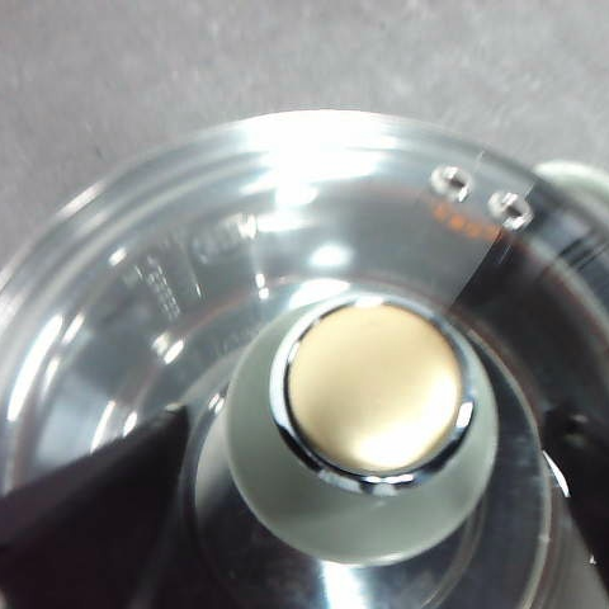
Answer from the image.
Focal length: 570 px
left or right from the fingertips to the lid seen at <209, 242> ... Left.
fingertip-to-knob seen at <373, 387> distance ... 0.010 m.
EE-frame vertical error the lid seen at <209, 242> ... Up by 0.019 m.
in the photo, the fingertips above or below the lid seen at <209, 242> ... Below.
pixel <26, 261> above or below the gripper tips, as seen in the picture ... Above.
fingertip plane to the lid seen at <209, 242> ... 0.093 m.
